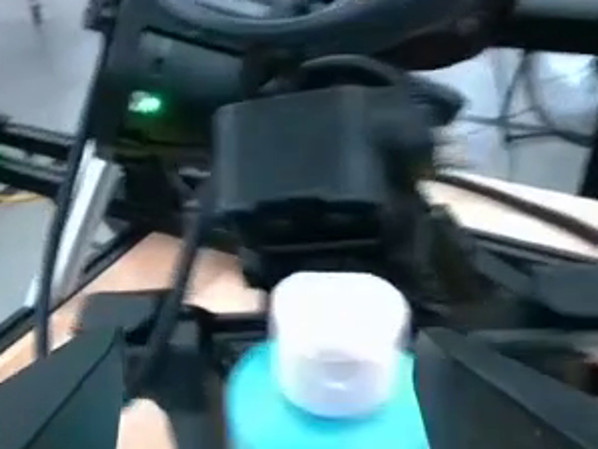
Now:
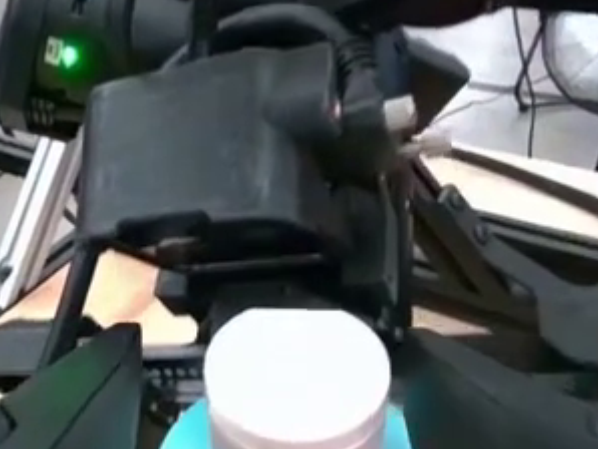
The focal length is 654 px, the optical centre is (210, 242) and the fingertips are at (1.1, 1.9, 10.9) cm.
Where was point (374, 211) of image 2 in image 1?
[410, 211]
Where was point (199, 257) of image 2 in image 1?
[281, 239]
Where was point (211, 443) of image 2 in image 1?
[279, 359]
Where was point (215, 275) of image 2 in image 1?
[290, 254]
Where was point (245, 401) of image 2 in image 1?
[310, 326]
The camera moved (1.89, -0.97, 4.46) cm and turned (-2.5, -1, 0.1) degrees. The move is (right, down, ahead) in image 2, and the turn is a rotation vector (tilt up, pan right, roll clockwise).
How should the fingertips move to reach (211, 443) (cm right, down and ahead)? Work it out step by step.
Match in image 1: (279, 359)
Lens distortion: small
Corrected for the turn = (279, 359) rotated by (2.5, 1, -0.1) degrees = (290, 330)
Parallax in y = 330 - 443 = -113 px
Pixels from centre = 330 - 242 = 88 px
Depth = (focal length * move down - pixels from centre * move ahead) / parallax = (654 * (-0.97) - 88 * 4.46) / (-113) = (-634.38 - 392.48) / (-113) = -1026.86 / (-113) = 9.1 cm
Right of the camera = (x - centre x) * depth / focal length = (211 - 210) * 9.1 / 654 = 0.0 cm
Down from the camera = (y - centre y) * depth / focal length = (443 - 242) * 9.1 / 654 = 2.8 cm
Offset = (right, down, depth) - fingertips = (0.0, 2.8, 9.1) - (1.1, 1.9, 10.9) = (-1.1, 0.9, -1.8) cm
Would closing now pinch that exact spot? yes
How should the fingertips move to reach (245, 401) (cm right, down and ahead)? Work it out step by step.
Match in image 1: (310, 326)
Lens distortion: small
Corrected for the turn = (310, 326) rotated by (2.5, 1, -0.1) degrees = (321, 297)
Parallax in y = 297 - 401 = -104 px
Pixels from centre = 297 - 242 = 55 px
Depth = (focal length * move down - pixels from centre * move ahead) / parallax = (654 * (-0.97) - 55 * 4.46) / (-104) = (-634.38 - 245.3) / (-104) = -879.68 / (-104) = 8.5 cm
Right of the camera = (x - centre x) * depth / focal length = (245 - 210) * 8.5 / 654 = 0.5 cm
Down from the camera = (y - centre y) * depth / focal length = (401 - 242) * 8.5 / 654 = 2.1 cm
Offset = (right, down, depth) - fingertips = (0.5, 2.1, 8.5) - (1.1, 1.9, 10.9) = (-0.6, 0.2, -2.4) cm
Would closing now pinch that exact spot? yes
